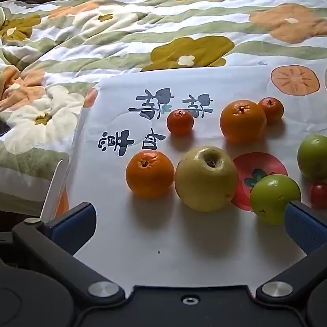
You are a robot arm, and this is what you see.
d(the quilt at (156, 22), the large yellow apple at (205, 178))	90.1 cm
the large yellow apple at (205, 178) camera range	30.1 cm
the large yellow apple at (205, 178) width (real)	6.9 cm
